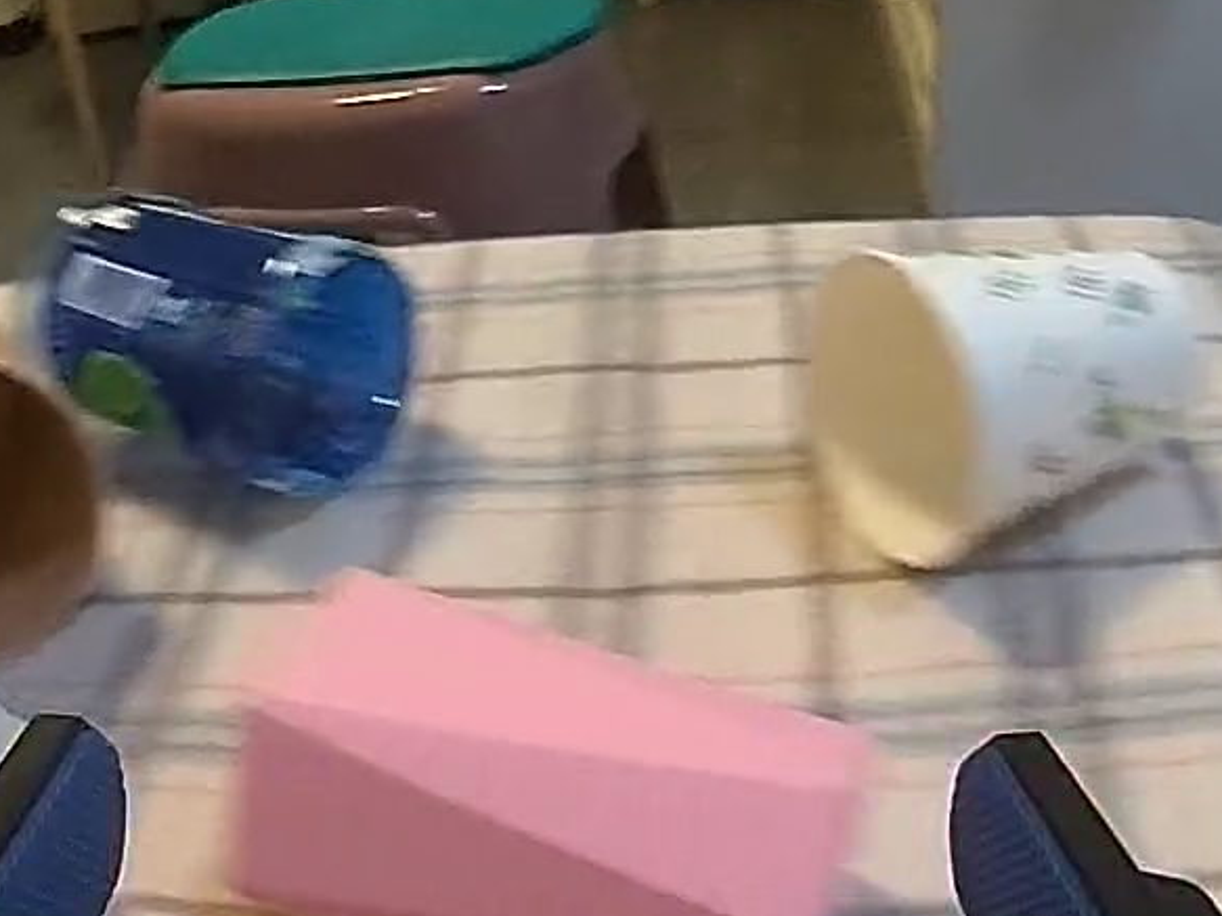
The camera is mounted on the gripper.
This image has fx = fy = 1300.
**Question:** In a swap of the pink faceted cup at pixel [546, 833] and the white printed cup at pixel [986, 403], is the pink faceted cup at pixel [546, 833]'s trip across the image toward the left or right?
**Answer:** Right

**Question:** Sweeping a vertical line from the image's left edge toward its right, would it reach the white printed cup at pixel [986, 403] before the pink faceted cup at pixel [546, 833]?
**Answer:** No

